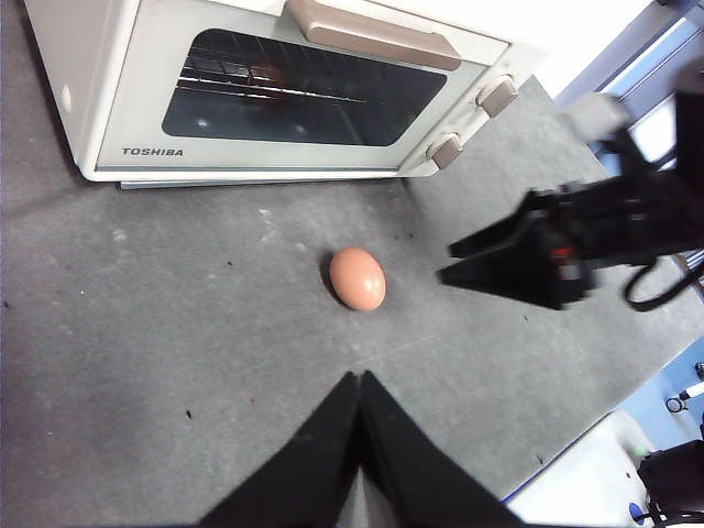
Prompt: Which one are the fingertips closer to: the oven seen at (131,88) or the egg? Use a full sentence.
Response: When the oven and the egg are compared by distance to the fingertips, the closer is the oven.

